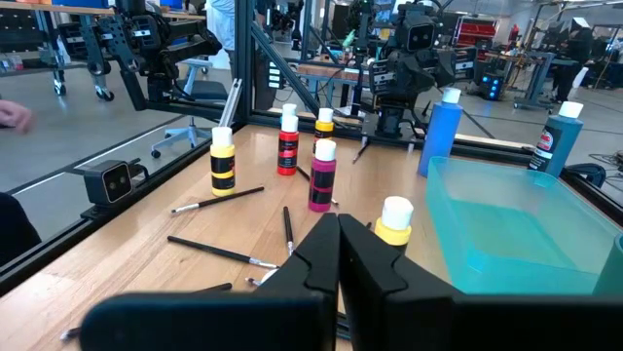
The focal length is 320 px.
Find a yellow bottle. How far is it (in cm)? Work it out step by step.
Pixel: (221, 149)
Endpoints: (221, 127), (223, 195)
Apparent span = sqrt((223 - 221)**2 + (195 - 127)**2) = 68 px
Actual span ~ 10.0 cm
Depth = focal length * actual span / apparent span = 320 * 10.0 / 68 = 47.1 cm
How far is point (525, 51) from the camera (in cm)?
438.5
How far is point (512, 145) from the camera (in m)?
0.77
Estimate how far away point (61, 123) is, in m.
2.98
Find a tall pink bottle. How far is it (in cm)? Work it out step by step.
Pixel: (325, 164)
Endpoints: (317, 210), (328, 139)
Apparent span = sqrt((328 - 317)**2 + (210 - 139)**2) = 72 px
Actual span ~ 10.3 cm
Depth = focal length * actual span / apparent span = 320 * 10.3 / 72 = 45.8 cm
